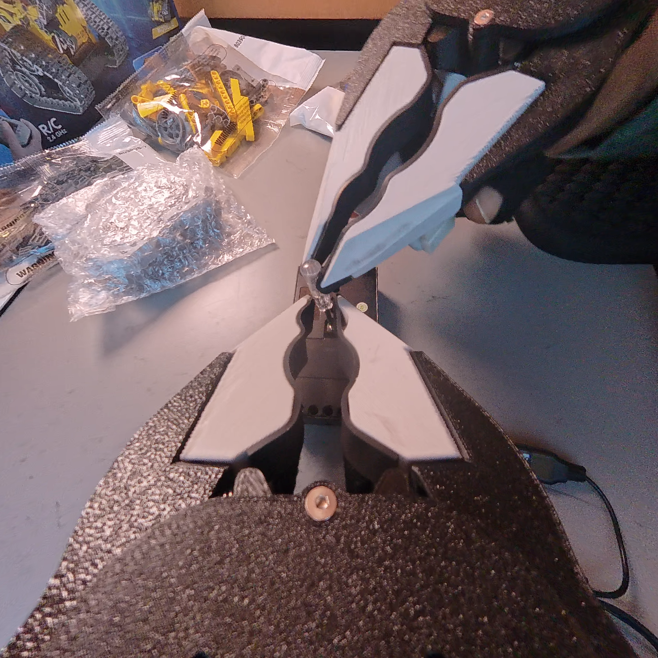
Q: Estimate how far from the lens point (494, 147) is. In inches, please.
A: 3.7in
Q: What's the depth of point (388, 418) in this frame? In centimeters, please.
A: 7.4cm
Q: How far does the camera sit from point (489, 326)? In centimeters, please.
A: 19.3cm
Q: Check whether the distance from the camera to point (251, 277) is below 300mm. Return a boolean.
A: True
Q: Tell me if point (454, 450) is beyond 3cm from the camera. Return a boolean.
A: True
